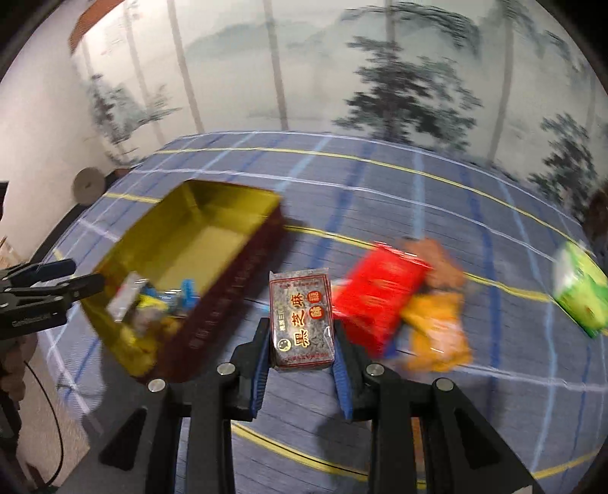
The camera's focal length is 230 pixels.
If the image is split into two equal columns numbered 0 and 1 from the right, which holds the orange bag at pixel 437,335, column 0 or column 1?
column 0
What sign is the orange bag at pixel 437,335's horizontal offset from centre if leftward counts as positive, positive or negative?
negative
